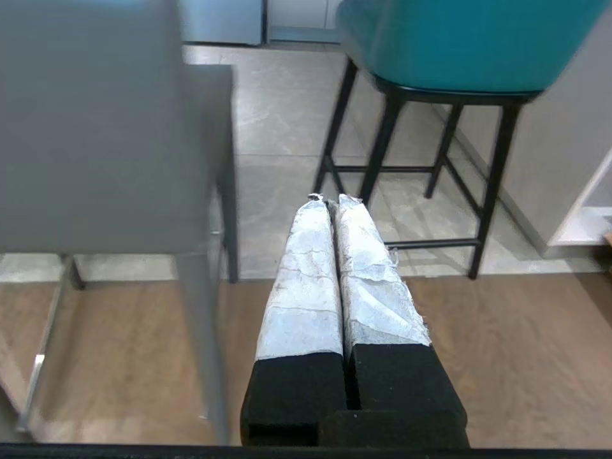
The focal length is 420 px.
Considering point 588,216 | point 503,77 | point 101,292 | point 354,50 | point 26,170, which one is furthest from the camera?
point 588,216

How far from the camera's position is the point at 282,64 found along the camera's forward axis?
2.216m

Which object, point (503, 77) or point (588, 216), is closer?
point (503, 77)

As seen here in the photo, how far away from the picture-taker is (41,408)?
82.6 centimetres

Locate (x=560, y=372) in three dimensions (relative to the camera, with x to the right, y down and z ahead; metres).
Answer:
(0.608, 0.343, 1.003)

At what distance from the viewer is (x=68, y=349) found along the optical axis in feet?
3.020

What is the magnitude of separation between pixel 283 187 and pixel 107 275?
63.0 centimetres

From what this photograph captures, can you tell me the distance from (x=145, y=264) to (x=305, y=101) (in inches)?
45.39

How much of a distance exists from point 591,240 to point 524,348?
0.398 metres

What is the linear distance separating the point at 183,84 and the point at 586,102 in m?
1.087

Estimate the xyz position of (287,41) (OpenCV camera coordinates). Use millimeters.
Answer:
(-115, -1121, 2472)

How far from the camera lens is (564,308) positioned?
3.768 ft

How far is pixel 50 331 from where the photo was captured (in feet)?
2.622

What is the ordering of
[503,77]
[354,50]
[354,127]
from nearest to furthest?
[503,77], [354,50], [354,127]

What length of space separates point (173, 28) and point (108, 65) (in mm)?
56

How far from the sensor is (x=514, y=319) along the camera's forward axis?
3.632 feet

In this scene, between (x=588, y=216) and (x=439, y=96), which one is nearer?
(x=439, y=96)

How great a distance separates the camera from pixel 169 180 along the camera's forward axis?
36.8 centimetres

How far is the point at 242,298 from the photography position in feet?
3.534

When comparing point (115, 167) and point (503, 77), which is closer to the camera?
point (115, 167)

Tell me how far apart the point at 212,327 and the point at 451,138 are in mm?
1010

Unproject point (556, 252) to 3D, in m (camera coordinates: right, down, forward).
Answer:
(0.773, 0.070, 1.300)

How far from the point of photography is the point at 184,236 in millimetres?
418
